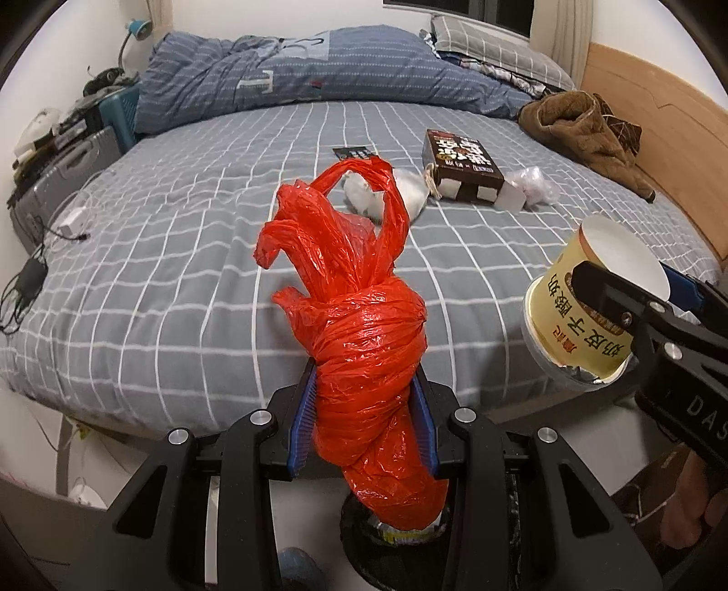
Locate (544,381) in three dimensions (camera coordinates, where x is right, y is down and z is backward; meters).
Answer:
(0.164, 0.074, -0.205)

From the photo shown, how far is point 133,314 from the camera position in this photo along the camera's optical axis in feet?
0.668

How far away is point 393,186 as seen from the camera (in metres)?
0.121

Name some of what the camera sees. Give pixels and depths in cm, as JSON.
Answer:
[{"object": "knotted red plastic bag", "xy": [364, 346], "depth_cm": 9.4}]

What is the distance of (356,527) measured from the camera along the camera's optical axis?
303 mm

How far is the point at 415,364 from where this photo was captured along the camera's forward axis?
0.102 m

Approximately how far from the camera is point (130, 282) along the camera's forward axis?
0.222 metres

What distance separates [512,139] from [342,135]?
47.4 centimetres

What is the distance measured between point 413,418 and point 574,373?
95 millimetres

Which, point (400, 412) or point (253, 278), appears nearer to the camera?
point (400, 412)

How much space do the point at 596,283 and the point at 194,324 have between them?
0.858 ft

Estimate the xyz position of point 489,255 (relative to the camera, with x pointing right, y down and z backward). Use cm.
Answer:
(12.6, -4.3, -25.3)

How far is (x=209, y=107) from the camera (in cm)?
68.8

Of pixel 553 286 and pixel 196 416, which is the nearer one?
pixel 553 286

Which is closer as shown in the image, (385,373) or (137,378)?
(385,373)

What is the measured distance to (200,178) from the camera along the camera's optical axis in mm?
364

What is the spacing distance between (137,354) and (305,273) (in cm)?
19.8

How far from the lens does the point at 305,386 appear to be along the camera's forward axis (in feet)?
0.297
